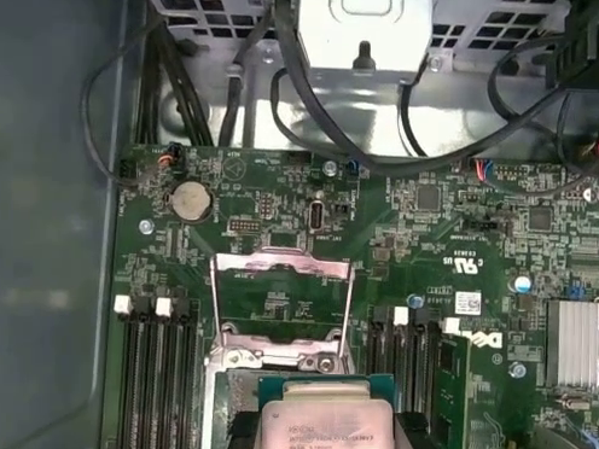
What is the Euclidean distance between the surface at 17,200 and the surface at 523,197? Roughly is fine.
I'd say 23 centimetres.
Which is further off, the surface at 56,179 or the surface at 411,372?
I think the surface at 411,372.
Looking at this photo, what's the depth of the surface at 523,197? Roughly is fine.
That's 25 centimetres.
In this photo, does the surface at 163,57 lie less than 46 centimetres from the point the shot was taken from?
yes
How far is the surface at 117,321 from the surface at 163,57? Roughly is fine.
Around 15 centimetres, point to point.
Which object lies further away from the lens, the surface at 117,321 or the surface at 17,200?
Looks like the surface at 117,321.
